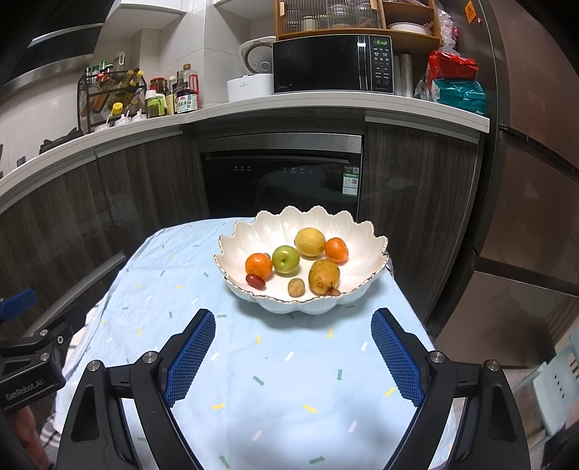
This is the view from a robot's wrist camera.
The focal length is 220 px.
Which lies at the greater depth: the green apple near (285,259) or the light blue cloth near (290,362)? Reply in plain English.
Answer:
The green apple.
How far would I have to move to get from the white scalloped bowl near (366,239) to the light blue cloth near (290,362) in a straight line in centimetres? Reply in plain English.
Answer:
They're about 25.7 cm apart.
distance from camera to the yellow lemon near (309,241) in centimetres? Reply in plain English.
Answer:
39.5 cm, roughly.
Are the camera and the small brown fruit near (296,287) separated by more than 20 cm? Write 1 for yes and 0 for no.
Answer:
1
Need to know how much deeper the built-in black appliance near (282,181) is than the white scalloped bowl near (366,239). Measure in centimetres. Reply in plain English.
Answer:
27.7 cm more distance.
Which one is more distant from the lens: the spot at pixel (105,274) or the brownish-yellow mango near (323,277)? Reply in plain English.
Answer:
Farther: the spot at pixel (105,274)
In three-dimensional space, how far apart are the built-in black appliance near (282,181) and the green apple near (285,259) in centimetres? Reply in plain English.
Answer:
Around 38.5 cm.
